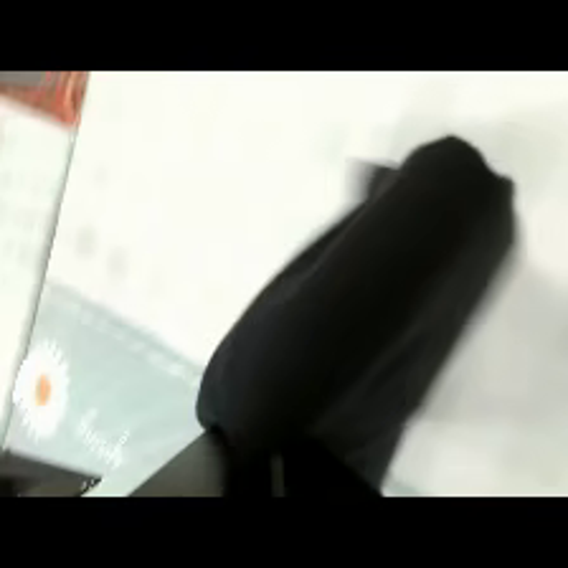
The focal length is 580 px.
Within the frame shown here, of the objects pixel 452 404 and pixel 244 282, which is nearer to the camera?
pixel 452 404

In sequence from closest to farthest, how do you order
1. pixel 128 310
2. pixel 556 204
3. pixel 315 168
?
pixel 556 204 < pixel 315 168 < pixel 128 310

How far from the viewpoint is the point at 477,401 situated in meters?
0.37

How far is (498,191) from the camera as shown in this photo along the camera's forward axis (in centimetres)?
36.0

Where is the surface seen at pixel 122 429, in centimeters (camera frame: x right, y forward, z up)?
(-13.5, 63.3, -12.4)

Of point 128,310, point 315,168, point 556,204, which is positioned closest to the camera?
point 556,204

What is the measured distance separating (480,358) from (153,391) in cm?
33.8

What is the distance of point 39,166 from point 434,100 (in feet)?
1.79

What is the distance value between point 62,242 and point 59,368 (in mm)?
160

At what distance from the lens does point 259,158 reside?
51.3cm

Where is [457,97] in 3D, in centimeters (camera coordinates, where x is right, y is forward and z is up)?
(14.0, 38.8, 14.5)

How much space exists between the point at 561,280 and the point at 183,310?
0.34 metres

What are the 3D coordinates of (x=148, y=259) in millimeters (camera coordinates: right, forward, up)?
(-104, 617, 59)

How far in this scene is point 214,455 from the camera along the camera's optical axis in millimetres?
154

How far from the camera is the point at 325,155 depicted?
0.46m

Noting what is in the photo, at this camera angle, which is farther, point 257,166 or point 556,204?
point 257,166

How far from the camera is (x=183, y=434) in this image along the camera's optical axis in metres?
0.56

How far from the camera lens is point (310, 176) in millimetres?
473

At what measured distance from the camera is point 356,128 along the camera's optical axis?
0.44 metres

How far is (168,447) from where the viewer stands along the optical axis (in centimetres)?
57.9

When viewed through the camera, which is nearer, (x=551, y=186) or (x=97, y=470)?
(x=551, y=186)

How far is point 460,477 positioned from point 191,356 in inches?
10.79

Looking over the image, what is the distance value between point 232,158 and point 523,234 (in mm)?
274
